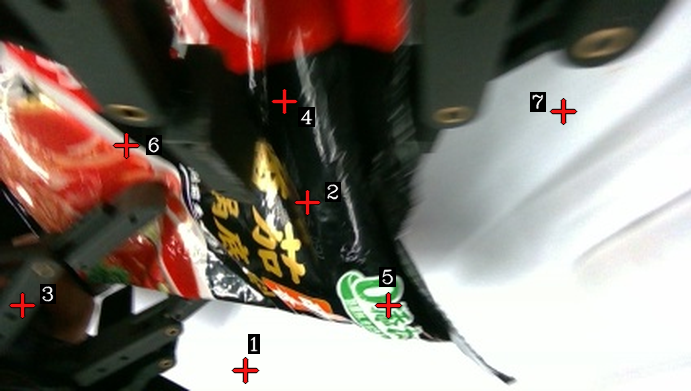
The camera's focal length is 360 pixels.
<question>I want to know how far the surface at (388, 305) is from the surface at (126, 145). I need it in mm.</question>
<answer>101</answer>
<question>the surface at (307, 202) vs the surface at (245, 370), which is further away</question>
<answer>surface at (245, 370)</answer>
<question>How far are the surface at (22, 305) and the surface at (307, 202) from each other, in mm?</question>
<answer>125</answer>
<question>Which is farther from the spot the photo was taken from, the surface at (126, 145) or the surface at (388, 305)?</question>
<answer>surface at (126, 145)</answer>
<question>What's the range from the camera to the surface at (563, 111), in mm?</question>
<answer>101</answer>
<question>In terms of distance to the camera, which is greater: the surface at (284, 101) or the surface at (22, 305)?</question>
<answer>surface at (22, 305)</answer>
